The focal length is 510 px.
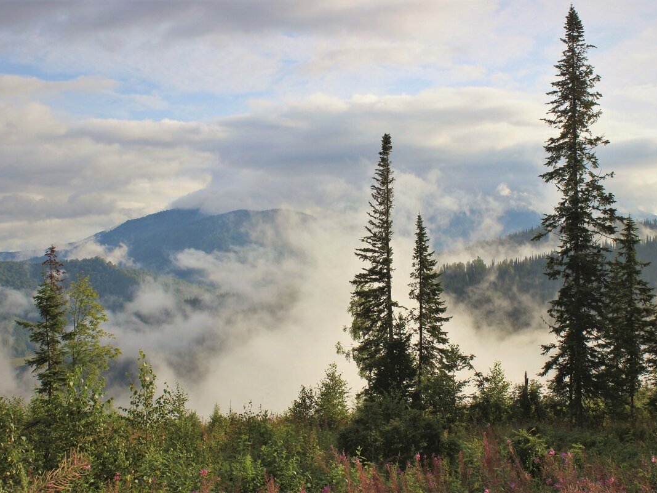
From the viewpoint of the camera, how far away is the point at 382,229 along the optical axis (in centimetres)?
3049

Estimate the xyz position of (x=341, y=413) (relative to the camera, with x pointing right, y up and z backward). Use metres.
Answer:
(0.72, -9.47, -28.82)

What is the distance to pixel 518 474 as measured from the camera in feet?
26.5

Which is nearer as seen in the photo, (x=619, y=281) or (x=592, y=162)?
(x=592, y=162)

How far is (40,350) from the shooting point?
1200 inches

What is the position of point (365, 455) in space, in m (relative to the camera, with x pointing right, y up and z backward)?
(0.95, -5.42, -13.18)

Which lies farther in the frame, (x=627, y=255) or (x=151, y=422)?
(x=627, y=255)

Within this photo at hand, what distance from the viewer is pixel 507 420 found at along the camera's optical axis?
81.3 ft

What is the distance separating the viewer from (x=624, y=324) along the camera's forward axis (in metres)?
29.3

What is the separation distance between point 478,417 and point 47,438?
2077 centimetres

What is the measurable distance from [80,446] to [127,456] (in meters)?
0.81

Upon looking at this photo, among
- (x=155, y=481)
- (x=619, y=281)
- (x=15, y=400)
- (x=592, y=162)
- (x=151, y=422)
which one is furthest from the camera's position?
(x=619, y=281)

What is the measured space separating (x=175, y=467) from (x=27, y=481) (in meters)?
2.73

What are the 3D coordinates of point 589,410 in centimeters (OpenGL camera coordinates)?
(1203, -755, -2334)

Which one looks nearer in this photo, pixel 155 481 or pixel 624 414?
pixel 155 481

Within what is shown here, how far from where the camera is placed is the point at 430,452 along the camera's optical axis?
493 inches

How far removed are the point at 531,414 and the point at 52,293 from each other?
90.7 feet

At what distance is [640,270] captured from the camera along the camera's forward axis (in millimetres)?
29607

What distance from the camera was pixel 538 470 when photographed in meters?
9.18

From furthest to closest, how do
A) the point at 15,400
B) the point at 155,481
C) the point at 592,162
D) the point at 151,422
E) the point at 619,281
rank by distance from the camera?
the point at 619,281, the point at 592,162, the point at 15,400, the point at 151,422, the point at 155,481

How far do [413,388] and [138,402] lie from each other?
19.3 m

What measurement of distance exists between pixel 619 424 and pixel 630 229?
1381 centimetres

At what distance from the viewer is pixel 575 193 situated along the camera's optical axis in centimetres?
2231
